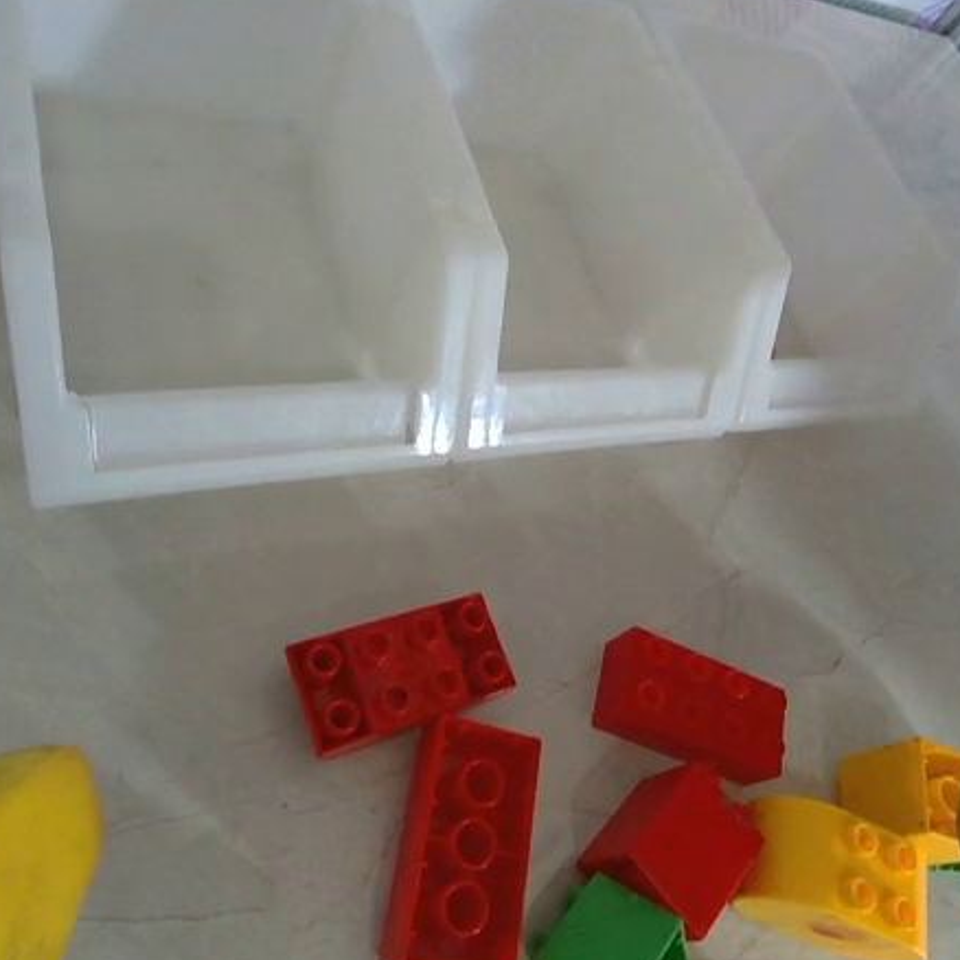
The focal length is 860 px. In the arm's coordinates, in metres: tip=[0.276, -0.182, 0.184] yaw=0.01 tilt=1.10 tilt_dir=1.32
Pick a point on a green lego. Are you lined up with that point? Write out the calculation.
Green lego: at (612, 941)
Where the gripper would land if lowered vertically: (240, 929)
Gap right in the picture ~ 0.095 m
Gap up in the picture ~ -0.002 m
Picture right, in the arm's axes = (cos(yaw), sin(yaw)) = (cos(0.01), sin(0.01)) = (1.000, 0.010)
Picture up, in the arm's axes = (-sin(yaw), cos(yaw)) = (-0.010, 1.000)
Move = gap right * picture right + gap up * picture up = 0.095 * (1.000, 0.010) + (-0.002) * (-0.010, 1.000) = (0.095, -0.001) m
New position = tip + move = (0.276, -0.182) + (0.095, -0.001) = (0.371, -0.183) m
Length of the move = sqrt(0.095**2 + (-0.001)**2) = 0.095 m
Lined up (within 0.02 m)? 0.095 >= 0.02, so no
